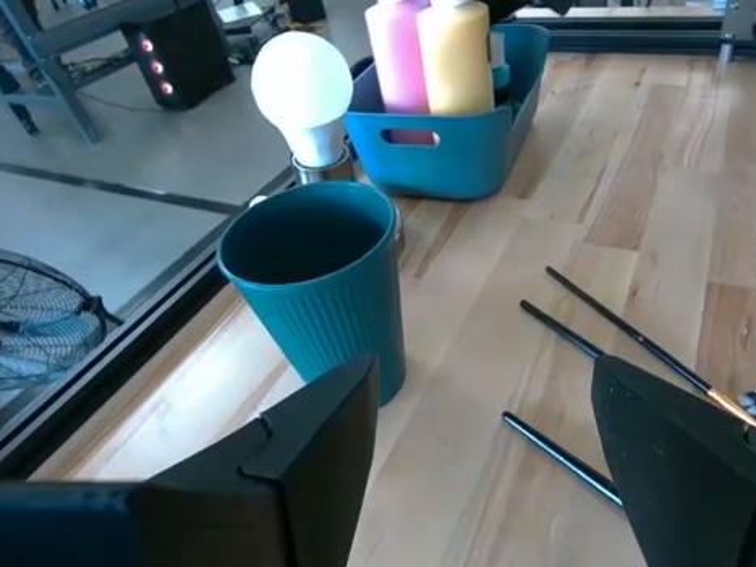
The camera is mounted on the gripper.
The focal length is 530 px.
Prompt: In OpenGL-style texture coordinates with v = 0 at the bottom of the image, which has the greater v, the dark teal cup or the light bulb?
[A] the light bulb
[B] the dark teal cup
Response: A

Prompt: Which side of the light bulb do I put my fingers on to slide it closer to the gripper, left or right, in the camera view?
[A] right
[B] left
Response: B

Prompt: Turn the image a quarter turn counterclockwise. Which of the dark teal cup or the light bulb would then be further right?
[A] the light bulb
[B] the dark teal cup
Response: B

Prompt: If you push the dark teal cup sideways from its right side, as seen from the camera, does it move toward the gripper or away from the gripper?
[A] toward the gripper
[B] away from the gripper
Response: B

